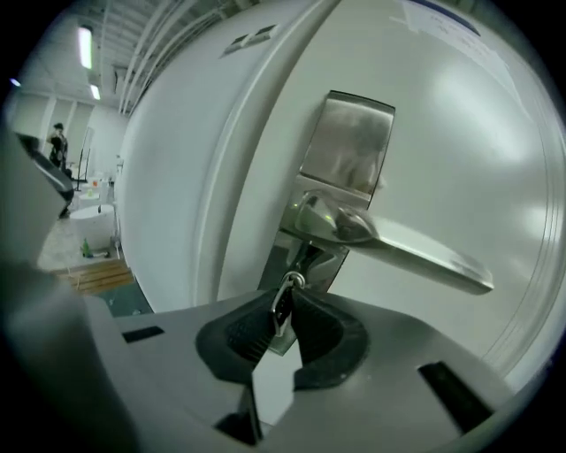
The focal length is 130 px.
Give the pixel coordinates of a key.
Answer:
(283, 310)

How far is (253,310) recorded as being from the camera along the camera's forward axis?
0.069 metres

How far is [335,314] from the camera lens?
0.061m

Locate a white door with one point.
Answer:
(460, 134)

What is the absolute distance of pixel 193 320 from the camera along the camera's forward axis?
0.165 ft

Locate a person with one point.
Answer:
[57,142]

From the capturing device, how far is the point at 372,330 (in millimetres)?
45

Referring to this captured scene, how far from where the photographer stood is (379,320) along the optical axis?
50mm

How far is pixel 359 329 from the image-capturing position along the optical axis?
0.047 meters

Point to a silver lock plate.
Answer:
(353,151)

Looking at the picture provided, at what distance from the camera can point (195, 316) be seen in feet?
0.178

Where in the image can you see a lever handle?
(398, 243)

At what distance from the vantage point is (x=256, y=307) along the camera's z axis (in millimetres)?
73
